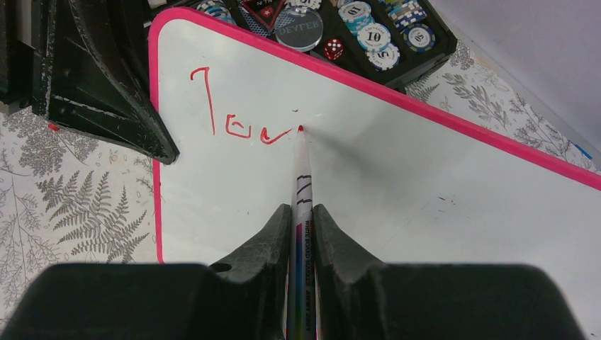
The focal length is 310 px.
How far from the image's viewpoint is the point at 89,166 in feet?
1.263

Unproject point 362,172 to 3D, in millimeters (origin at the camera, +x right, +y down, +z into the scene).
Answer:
(36, -1, 186)

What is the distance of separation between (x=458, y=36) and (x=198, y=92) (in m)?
0.395

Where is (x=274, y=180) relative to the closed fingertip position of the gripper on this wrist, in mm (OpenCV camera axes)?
(-19, -13, 63)

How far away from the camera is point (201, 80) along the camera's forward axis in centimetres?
18.4

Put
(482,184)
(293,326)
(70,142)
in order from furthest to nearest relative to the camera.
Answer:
(70,142), (482,184), (293,326)

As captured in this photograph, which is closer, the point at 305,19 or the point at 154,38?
the point at 154,38

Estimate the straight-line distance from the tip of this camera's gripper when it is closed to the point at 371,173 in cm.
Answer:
5.7

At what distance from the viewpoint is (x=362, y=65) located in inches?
14.06

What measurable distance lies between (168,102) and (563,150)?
0.472 m

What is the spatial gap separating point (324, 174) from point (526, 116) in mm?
361

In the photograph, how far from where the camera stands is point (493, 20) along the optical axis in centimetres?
39.6

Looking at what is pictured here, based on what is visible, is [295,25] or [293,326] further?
[295,25]

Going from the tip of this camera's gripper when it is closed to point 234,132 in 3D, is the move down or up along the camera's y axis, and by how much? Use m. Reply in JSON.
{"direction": "up", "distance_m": 0.045}

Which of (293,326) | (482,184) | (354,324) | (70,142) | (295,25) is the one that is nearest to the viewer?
(354,324)

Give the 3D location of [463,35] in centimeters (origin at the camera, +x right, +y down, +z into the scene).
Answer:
(22.4, -19.4, 42.6)

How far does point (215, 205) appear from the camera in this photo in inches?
9.75

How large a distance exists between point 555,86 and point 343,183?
0.380 m

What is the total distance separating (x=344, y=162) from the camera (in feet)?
0.607

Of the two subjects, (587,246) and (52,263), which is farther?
(52,263)

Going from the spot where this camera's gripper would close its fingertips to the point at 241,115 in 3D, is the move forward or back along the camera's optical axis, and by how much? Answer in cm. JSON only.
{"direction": "forward", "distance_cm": 4.0}

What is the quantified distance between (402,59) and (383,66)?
2.7 cm

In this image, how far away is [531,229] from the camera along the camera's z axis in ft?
0.575

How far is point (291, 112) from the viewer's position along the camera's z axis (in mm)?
177

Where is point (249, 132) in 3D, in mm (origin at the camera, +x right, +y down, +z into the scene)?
(-34, -26, 195)

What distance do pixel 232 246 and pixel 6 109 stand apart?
0.177 meters

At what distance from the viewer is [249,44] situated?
161 millimetres
